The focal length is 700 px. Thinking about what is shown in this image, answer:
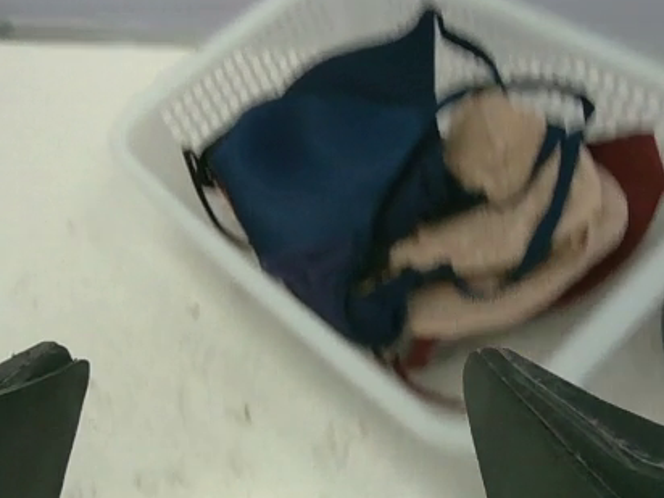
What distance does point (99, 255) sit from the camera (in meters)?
0.568

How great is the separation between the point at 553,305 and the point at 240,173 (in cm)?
21.1

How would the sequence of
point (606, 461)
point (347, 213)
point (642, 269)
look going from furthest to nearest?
1. point (347, 213)
2. point (642, 269)
3. point (606, 461)

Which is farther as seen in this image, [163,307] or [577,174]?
[163,307]

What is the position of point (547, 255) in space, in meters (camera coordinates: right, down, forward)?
(0.117, 0.004, 0.390)

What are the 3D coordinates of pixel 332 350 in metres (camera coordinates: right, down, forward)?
(0.000, 0.052, 0.360)

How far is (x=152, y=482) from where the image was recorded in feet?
1.472

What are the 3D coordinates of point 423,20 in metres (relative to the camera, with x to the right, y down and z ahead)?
(0.058, -0.147, 0.460)

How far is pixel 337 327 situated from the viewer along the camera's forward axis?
384 mm

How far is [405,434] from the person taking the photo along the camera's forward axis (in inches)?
17.25

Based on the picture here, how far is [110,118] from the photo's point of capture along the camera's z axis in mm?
662

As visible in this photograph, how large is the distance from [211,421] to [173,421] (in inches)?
1.11

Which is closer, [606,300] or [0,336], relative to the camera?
[606,300]

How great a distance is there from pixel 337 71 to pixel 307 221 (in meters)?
0.122

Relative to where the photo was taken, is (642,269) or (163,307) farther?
(163,307)

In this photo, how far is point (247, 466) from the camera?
44.4cm

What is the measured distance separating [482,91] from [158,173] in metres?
0.227

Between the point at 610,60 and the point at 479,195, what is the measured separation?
121 millimetres

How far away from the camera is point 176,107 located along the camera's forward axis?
514 millimetres

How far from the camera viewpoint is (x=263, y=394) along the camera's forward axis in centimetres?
47.1

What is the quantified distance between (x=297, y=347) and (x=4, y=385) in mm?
382

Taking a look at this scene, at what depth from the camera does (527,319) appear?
0.413m

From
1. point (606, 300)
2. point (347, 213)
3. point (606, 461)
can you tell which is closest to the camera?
point (606, 461)
